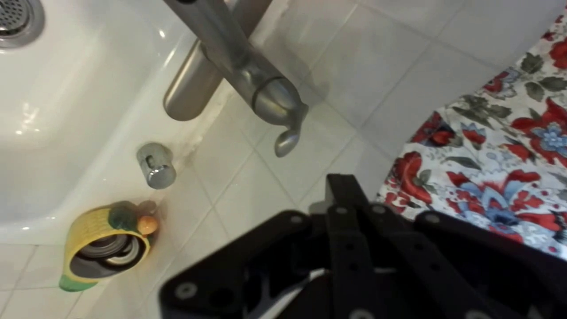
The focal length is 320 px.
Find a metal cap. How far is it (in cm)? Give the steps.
Pixel: (159, 170)
Edge pixels: (142, 172), (172, 158)
Apparent size = sqrt((172 - 142)^2 + (172 - 158)^2) = 33 px
Real size ≈ 4.6 cm
Distance = focal length * real size / apparent size = 320 * 4.6 / 33 = 44.6 cm
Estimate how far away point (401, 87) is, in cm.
32.3
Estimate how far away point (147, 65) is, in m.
0.455
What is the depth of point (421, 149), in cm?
20.0
